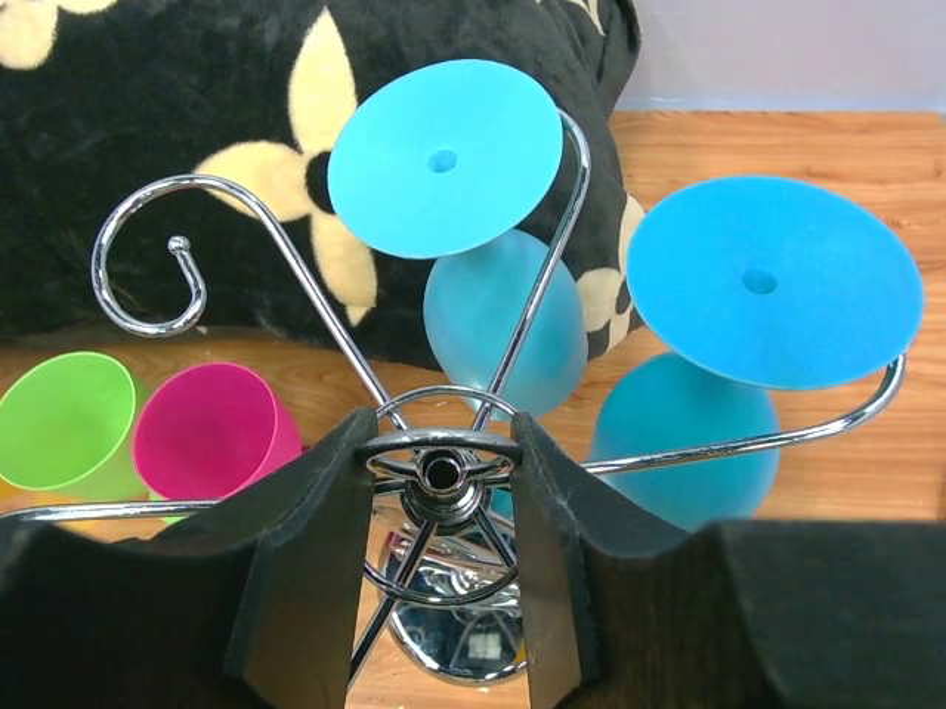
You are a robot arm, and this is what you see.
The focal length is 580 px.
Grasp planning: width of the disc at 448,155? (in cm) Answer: 7.3
